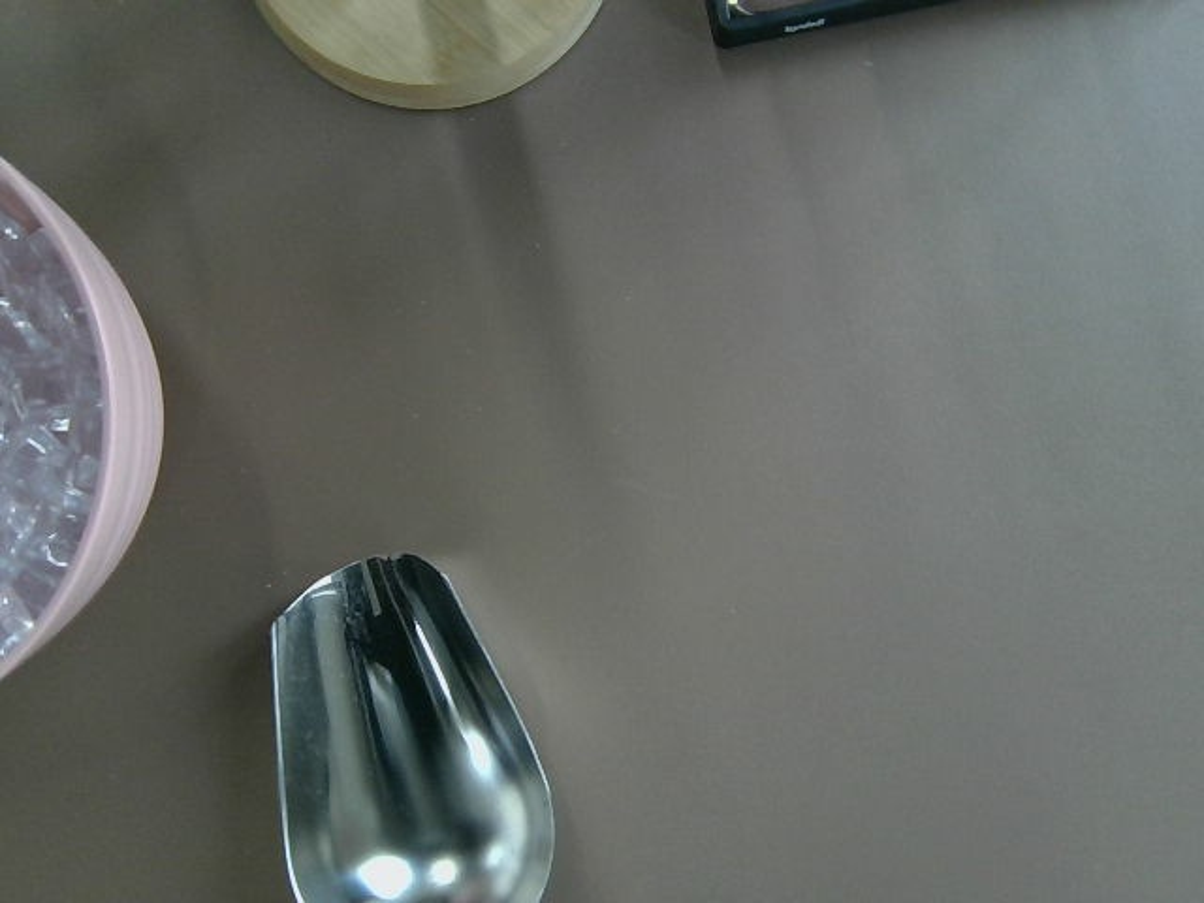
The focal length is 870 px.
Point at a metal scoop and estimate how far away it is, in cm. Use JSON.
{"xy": [405, 755], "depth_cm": 32.7}
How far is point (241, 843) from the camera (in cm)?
35.1
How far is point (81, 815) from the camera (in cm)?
35.1
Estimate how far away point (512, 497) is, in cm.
34.9
